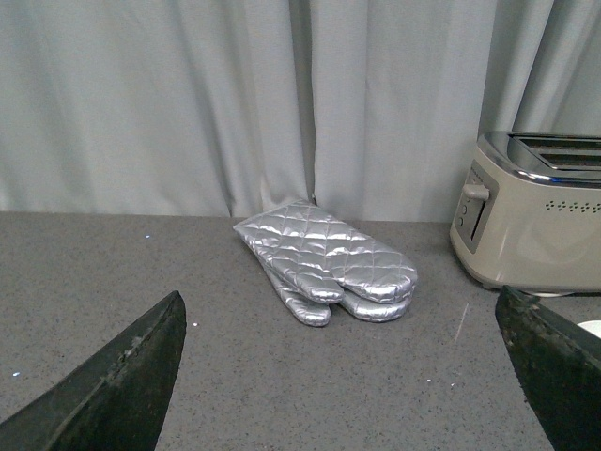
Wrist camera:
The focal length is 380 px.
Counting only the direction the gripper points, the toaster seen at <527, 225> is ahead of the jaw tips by 12.7 inches.
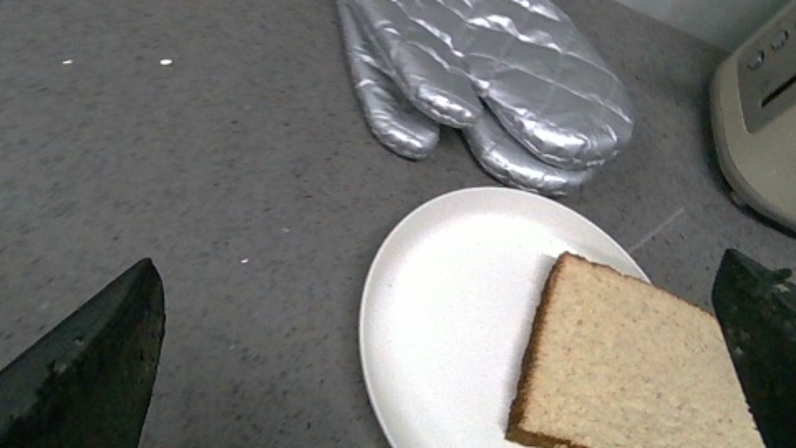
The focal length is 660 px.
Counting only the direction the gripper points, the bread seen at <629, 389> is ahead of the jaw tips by 6.1 inches.
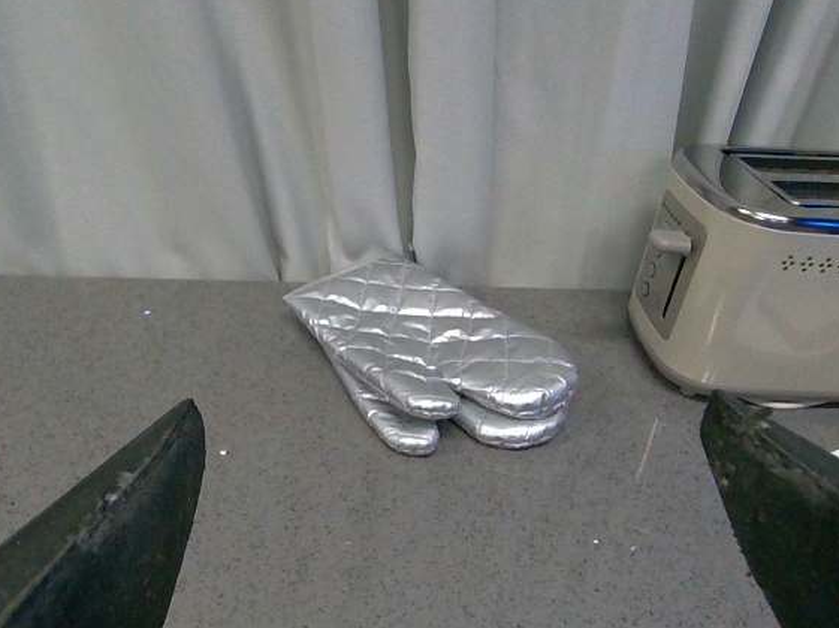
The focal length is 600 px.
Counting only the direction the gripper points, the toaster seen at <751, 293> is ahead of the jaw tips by 12.7 inches.
